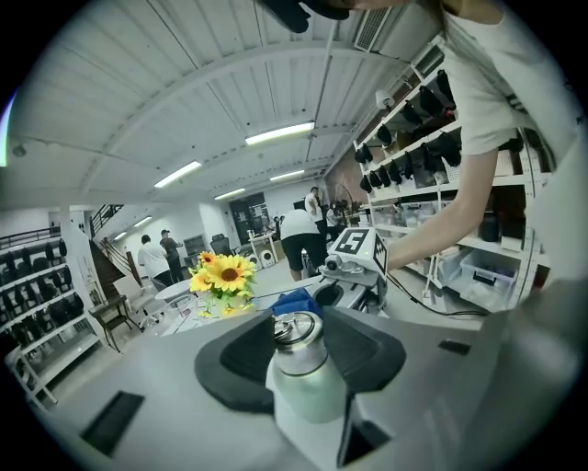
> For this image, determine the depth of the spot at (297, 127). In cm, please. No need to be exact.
192
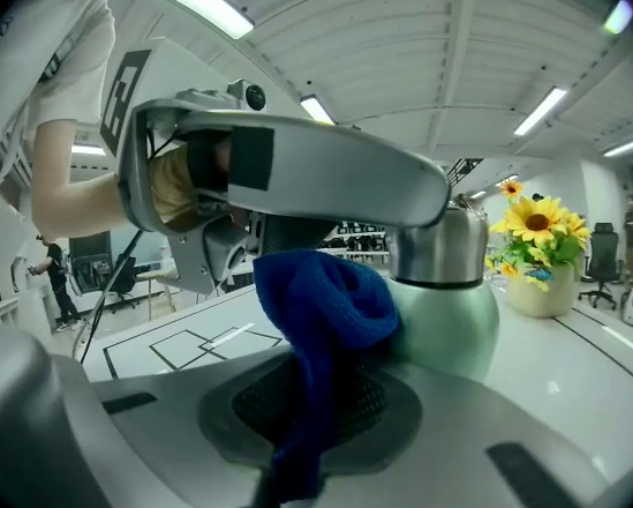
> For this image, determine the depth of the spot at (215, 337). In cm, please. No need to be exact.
22
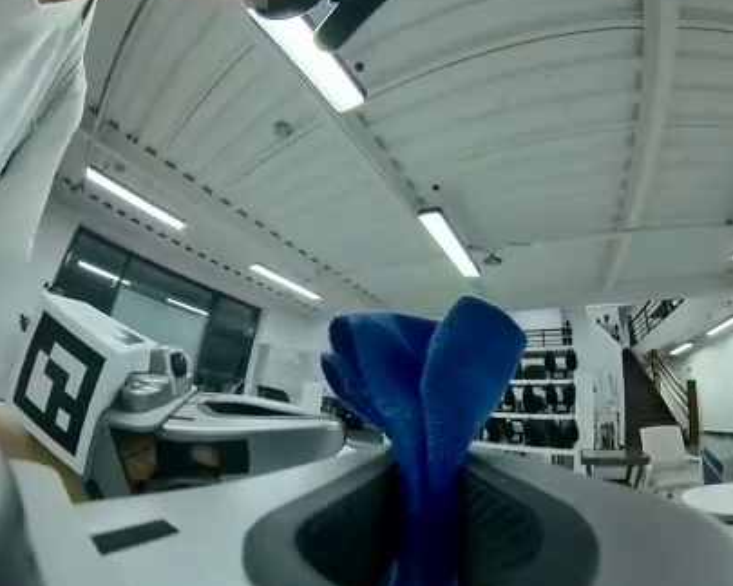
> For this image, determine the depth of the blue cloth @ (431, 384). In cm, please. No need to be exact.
8
